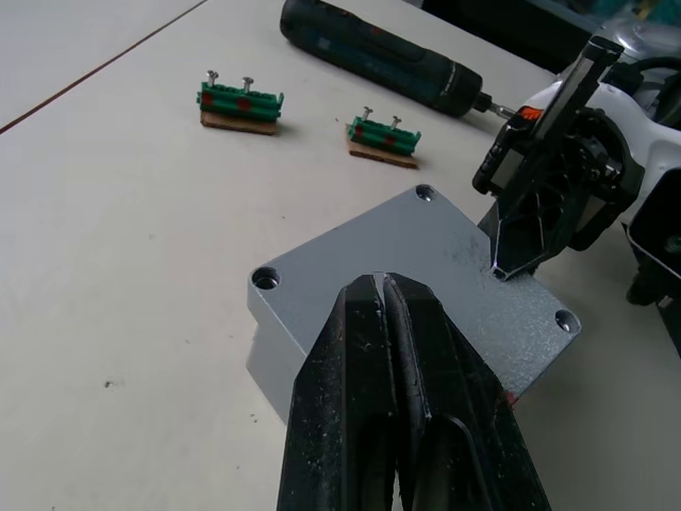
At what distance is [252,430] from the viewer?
14.1 centimetres

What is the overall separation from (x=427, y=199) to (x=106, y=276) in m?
0.126

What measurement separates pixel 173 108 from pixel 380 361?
0.222 m

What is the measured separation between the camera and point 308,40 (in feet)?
1.055

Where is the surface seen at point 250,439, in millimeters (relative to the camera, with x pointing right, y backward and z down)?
(-30, -139, 61)

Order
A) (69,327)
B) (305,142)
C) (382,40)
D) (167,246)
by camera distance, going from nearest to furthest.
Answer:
(69,327) < (167,246) < (305,142) < (382,40)

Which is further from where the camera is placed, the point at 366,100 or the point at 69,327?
the point at 366,100

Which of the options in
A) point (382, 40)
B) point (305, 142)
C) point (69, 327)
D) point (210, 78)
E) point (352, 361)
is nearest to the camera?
point (352, 361)

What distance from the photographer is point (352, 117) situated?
0.296 metres

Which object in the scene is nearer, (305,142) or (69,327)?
(69,327)

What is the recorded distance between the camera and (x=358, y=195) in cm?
24.3

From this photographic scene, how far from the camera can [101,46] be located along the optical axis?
24.9cm

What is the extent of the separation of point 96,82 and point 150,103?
0.030m

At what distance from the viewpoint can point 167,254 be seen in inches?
6.83

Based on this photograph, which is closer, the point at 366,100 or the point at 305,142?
the point at 305,142

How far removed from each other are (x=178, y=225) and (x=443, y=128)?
23.2cm

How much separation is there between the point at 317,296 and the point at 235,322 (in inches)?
2.26

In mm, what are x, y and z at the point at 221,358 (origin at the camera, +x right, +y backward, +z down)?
(-44, -154, 38)

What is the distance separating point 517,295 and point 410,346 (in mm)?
84

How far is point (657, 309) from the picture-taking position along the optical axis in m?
0.270

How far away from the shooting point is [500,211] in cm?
16.6

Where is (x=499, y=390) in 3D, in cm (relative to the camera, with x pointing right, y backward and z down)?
(2.4, -6.5, 2.1)

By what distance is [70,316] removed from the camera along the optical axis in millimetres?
144
